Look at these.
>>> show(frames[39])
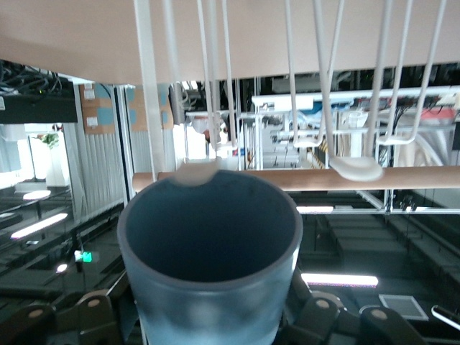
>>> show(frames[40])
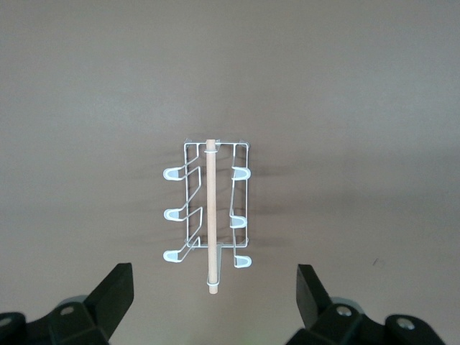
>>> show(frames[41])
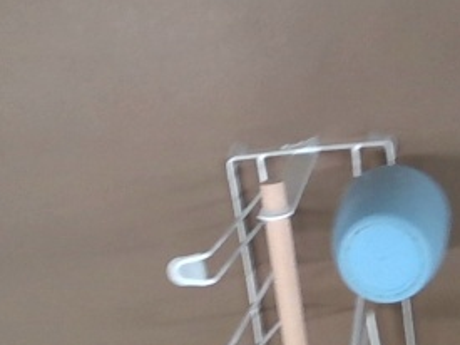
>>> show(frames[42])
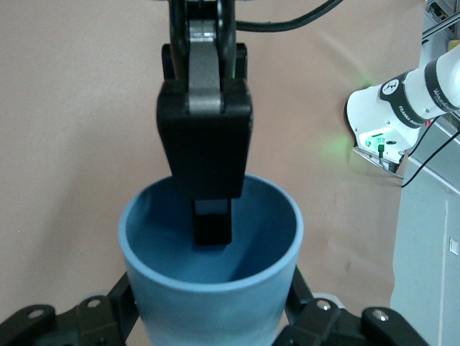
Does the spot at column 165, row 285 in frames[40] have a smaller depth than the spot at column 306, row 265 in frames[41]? no
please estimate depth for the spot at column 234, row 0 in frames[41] 51 cm
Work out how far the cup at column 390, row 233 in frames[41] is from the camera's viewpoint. 36 cm
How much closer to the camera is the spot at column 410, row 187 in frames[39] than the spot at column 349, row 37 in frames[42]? 60 cm
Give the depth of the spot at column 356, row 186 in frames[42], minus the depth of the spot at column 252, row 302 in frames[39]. 58 cm
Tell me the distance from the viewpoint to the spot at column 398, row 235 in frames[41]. 36 cm
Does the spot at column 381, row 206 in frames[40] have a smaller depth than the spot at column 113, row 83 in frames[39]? yes
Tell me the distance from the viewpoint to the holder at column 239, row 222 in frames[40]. 45 cm
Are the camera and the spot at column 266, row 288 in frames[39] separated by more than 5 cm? yes
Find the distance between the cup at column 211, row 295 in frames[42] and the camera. 8 cm
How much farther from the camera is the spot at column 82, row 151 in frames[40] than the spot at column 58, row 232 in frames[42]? 20 cm
